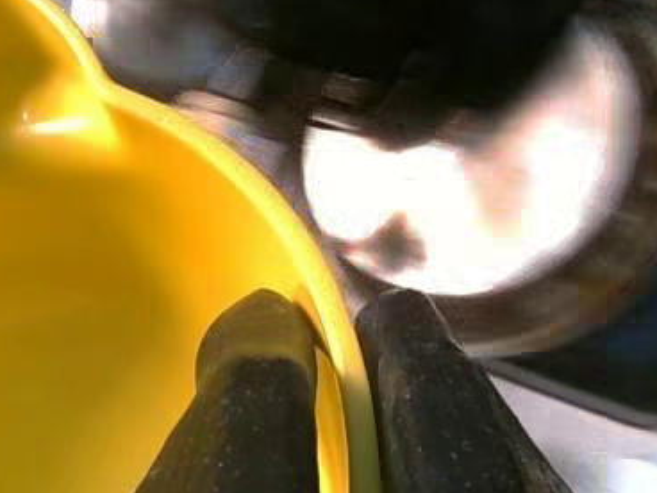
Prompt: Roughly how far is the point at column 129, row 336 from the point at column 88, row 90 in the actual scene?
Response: 5.1 centimeters

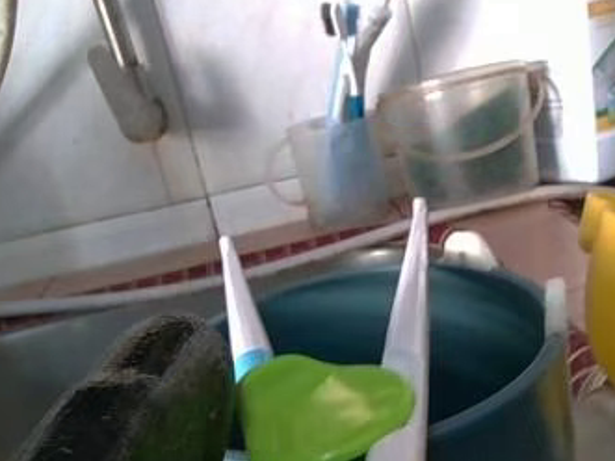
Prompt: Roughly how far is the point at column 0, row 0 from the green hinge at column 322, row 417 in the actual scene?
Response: 48.7 centimeters

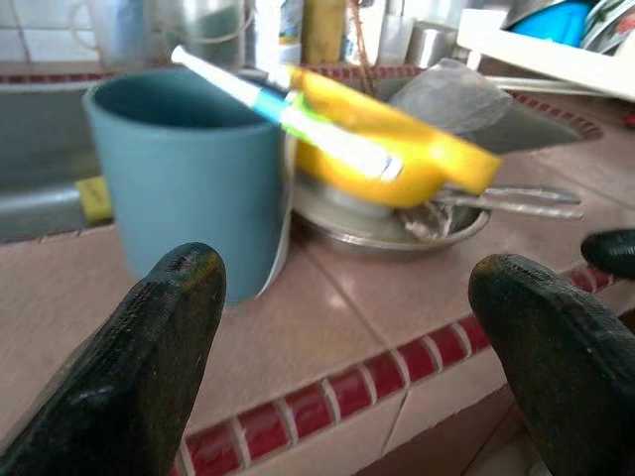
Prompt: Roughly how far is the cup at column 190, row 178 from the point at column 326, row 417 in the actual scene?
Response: 10.5 centimeters

